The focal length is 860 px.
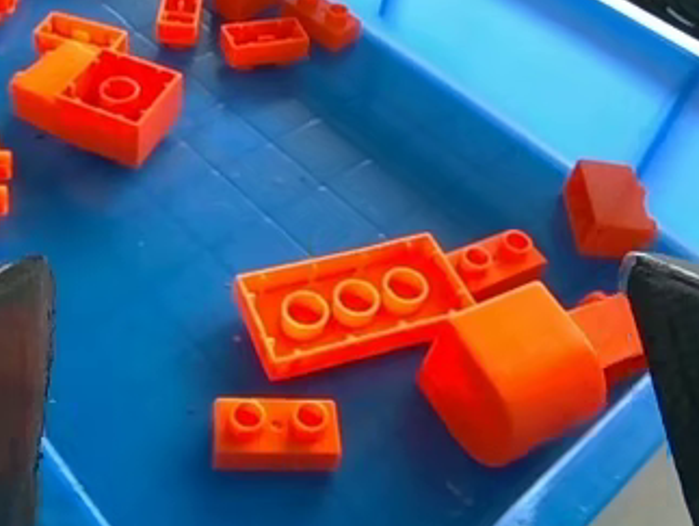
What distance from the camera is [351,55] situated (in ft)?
1.058

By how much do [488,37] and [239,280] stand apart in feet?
0.449

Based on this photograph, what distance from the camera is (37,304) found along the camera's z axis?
91 mm

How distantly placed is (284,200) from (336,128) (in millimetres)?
41

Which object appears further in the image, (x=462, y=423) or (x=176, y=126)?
(x=176, y=126)

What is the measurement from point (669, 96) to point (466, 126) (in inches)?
2.63

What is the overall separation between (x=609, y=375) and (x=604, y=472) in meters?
0.070

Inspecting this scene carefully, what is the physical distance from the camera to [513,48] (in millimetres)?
298

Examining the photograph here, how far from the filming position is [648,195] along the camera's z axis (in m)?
0.286

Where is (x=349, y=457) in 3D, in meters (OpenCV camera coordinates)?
(0.000, 0.047, 0.211)

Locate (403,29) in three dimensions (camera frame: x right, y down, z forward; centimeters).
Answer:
(2.1, -8.9, 32.4)

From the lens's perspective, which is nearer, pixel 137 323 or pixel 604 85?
pixel 137 323

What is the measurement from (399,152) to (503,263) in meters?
0.059

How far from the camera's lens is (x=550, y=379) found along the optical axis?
20.7 cm

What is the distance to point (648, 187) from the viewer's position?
0.932 feet

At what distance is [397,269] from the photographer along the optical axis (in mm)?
240

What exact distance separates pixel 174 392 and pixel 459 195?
0.118 metres

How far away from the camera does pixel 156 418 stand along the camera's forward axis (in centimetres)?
20.8

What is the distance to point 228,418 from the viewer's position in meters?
0.200

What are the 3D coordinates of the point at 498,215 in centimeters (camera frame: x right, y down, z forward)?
(4.7, -1.5, 27.9)

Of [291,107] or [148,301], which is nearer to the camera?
[148,301]
